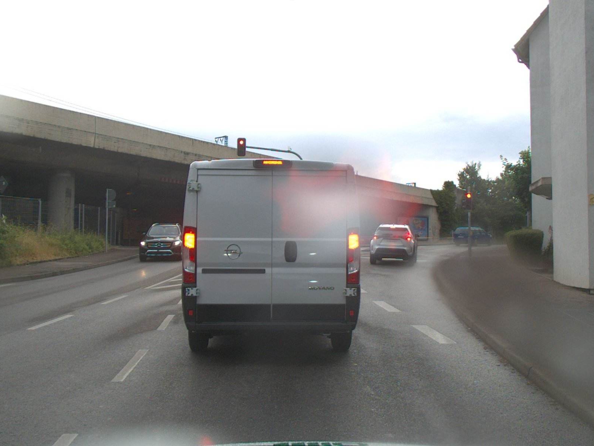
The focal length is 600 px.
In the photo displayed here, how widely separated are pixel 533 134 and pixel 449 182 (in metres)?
49.1

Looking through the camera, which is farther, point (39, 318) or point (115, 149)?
point (115, 149)

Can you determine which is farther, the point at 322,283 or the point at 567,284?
the point at 567,284

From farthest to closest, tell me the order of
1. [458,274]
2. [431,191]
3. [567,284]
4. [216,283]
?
[431,191] > [458,274] > [567,284] > [216,283]

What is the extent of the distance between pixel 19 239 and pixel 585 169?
63.2ft

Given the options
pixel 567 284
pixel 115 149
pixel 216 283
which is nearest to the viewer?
pixel 216 283

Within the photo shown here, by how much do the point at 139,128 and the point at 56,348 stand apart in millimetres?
31136

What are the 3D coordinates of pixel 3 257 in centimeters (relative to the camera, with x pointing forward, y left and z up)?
(2016, 994, -111)

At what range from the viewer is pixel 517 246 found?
21250 mm

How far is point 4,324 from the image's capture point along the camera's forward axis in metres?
9.30

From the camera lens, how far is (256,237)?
664 cm

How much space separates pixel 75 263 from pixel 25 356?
664 inches

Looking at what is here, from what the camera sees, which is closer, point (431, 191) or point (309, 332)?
point (309, 332)

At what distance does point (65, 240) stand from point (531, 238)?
766 inches

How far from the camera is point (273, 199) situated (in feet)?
21.9

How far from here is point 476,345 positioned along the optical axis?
7.84 metres

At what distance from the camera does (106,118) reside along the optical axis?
3508 centimetres

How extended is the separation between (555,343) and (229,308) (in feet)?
13.2

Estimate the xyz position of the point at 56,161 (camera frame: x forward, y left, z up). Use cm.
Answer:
(3536, 1427, 347)

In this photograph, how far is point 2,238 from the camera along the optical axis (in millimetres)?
19507

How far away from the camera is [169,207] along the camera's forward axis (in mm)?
67623

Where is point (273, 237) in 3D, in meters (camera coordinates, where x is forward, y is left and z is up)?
(6.65, 0.26, -0.15)

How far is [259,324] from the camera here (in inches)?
258
